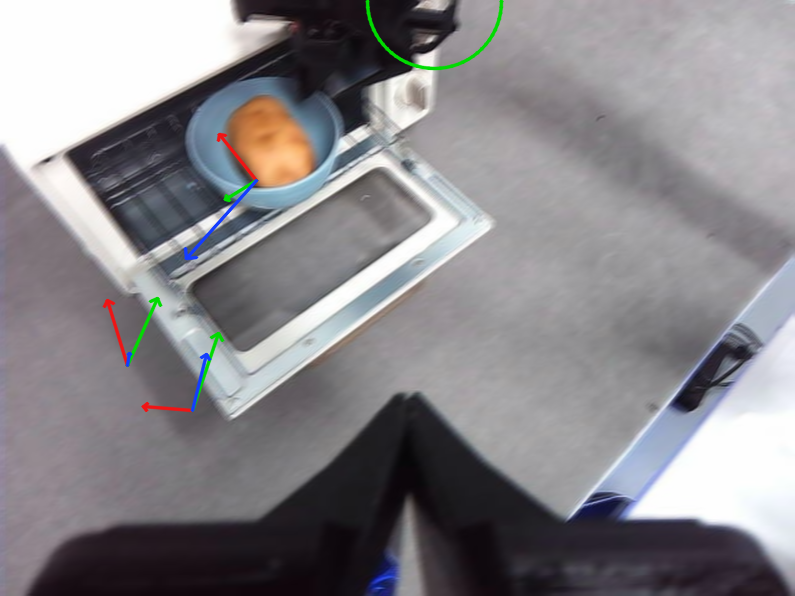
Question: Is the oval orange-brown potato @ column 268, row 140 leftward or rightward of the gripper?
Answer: Easy: left.

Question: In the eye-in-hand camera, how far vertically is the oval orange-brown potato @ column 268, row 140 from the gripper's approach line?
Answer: The oval orange-brown potato @ column 268, row 140 is 3.2 cm up.

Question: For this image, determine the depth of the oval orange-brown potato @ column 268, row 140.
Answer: 44.8 cm.

